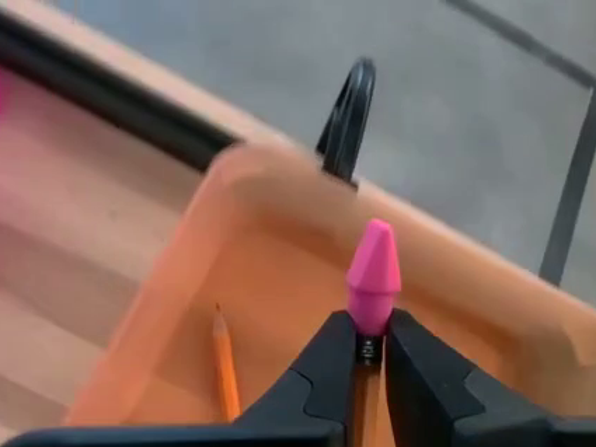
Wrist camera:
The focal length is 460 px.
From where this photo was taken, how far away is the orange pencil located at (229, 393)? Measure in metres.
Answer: 0.208
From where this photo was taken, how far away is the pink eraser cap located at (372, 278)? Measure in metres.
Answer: 0.104
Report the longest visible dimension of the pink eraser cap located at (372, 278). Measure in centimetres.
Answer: 2.7
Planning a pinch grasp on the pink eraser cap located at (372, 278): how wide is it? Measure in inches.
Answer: 0.5
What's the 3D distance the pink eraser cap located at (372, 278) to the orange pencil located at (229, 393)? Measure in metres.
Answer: 0.132
